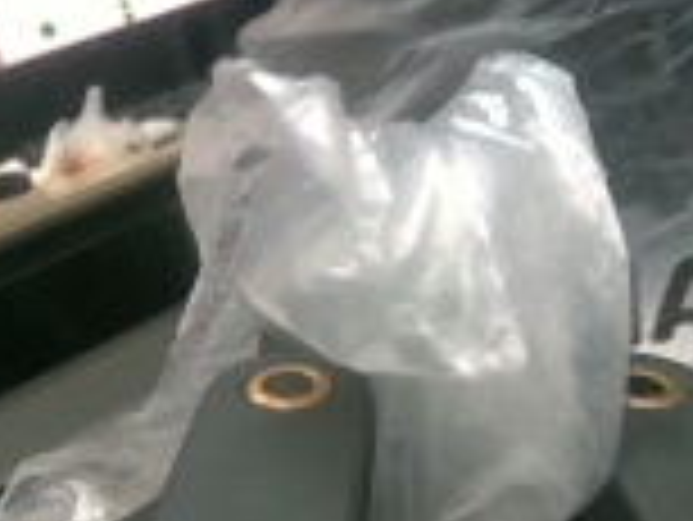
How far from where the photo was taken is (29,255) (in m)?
1.14

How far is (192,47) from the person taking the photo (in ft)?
6.97

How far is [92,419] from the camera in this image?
178.8cm

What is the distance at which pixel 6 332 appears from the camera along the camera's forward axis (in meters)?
1.69

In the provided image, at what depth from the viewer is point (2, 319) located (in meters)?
1.68

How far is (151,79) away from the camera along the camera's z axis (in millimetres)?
2048

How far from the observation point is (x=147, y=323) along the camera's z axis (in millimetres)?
1855

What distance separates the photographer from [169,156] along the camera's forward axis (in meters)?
1.34

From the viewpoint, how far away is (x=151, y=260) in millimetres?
1857
